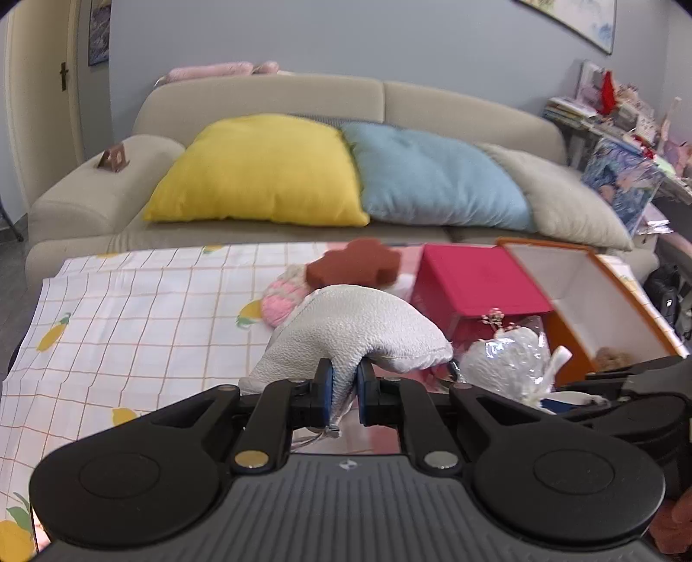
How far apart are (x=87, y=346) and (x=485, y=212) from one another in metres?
0.743

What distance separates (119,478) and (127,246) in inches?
25.61

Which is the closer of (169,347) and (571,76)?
(169,347)

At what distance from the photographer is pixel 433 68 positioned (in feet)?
3.832

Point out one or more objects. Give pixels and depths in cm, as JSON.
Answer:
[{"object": "white padded cloth", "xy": [355, 329], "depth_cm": 14.6}, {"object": "worktop", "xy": [130, 311], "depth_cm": 38.0}]

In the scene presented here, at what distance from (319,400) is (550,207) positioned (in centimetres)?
76.7

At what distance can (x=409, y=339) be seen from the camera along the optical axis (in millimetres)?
154

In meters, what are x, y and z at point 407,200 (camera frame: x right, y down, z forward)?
(0.112, -0.165, 0.581)

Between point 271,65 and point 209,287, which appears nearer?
point 209,287

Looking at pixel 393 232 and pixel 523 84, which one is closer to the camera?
pixel 393 232

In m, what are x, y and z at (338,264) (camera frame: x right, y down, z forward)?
(-0.011, -0.029, 0.383)

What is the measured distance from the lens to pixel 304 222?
57.7 cm

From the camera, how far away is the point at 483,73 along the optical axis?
46.80 inches

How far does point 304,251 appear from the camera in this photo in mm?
532

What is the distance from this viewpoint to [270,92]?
1031 mm

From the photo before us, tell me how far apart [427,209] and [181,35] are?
130.6 cm

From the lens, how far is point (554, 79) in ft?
3.924

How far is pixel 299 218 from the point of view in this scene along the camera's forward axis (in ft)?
1.867
